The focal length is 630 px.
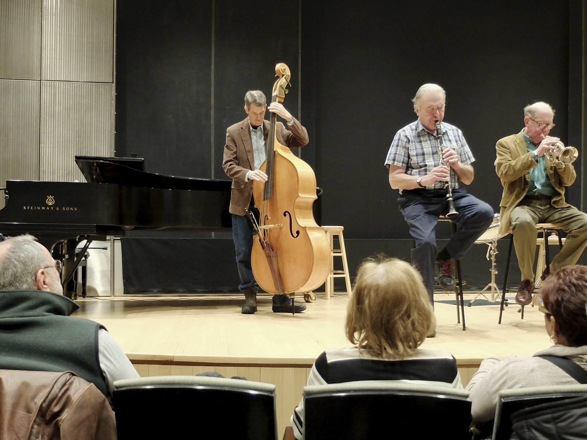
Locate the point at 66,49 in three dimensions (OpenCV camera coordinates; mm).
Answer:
(-2445, -1842, 6862)

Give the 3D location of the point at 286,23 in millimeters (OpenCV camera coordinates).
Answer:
(-80, -2216, 7068)

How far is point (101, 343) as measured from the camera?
5.24ft

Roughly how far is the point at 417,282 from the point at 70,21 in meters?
6.21

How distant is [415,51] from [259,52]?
1845 millimetres

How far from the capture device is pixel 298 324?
160 inches

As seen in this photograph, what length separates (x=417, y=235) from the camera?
3.73m

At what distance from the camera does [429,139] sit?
3.93m

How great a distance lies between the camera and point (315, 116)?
722cm

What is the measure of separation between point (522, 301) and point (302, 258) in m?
1.46

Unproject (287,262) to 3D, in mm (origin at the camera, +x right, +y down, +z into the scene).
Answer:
(-37, 291, 4318)

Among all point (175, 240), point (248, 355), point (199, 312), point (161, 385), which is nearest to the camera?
point (161, 385)

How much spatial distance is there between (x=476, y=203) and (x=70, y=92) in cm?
484

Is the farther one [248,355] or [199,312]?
[199,312]

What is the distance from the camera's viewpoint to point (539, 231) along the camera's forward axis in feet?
14.3

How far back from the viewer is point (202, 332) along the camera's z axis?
3723 millimetres

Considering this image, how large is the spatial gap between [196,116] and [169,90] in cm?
42

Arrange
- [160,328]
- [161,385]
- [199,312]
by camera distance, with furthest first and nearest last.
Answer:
1. [199,312]
2. [160,328]
3. [161,385]

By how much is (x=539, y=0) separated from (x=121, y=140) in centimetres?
521

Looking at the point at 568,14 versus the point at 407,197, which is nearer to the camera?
the point at 407,197

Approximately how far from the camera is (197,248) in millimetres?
6744

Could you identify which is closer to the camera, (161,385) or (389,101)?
(161,385)

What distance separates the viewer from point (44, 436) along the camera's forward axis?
147 cm
